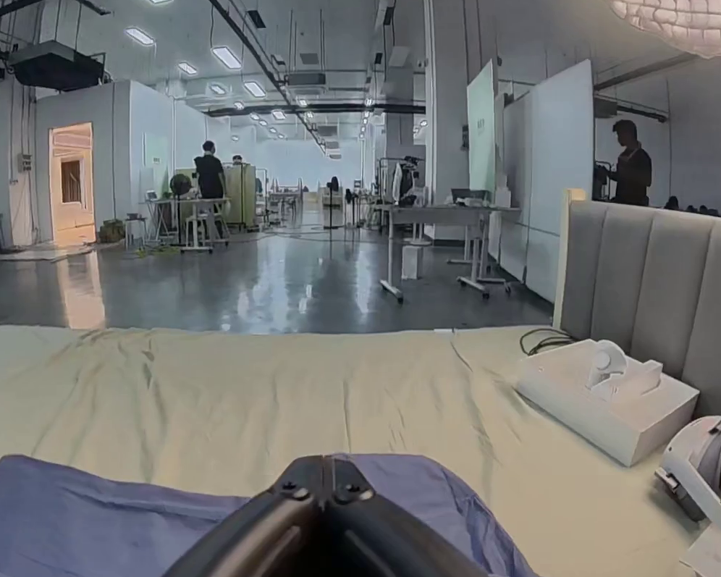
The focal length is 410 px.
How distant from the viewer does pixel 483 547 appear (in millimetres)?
375

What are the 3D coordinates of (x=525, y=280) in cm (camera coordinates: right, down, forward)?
(150.5, -7.3, 359.3)

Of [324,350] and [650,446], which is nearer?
[650,446]

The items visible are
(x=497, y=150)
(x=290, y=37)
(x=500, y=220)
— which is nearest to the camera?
(x=497, y=150)

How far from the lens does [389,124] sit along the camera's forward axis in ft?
22.575

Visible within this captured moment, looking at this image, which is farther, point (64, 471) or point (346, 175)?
point (346, 175)

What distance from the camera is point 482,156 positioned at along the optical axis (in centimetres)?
399.4

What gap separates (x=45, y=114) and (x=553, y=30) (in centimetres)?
926.4

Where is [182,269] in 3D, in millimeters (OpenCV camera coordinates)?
(-2006, -216, 4374)

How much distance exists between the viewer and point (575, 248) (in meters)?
0.986

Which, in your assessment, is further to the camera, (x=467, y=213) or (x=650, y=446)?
(x=467, y=213)

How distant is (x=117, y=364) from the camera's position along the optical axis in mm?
782

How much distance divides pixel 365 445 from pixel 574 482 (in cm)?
30.3

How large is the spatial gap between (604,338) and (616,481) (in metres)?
0.472

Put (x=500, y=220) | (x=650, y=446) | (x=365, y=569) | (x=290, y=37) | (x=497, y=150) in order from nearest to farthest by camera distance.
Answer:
1. (x=365, y=569)
2. (x=650, y=446)
3. (x=497, y=150)
4. (x=500, y=220)
5. (x=290, y=37)

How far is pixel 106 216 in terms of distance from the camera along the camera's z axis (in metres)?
6.331

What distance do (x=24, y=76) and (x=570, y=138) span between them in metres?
7.732

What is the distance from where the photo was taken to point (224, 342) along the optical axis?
37.66 inches

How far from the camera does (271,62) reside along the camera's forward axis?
697.7 cm

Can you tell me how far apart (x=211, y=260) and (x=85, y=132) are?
168.41 inches

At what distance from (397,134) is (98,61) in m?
5.696

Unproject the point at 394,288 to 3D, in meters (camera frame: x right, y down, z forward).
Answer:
(0.273, 0.000, 3.330)

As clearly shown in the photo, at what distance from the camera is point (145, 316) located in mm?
2735
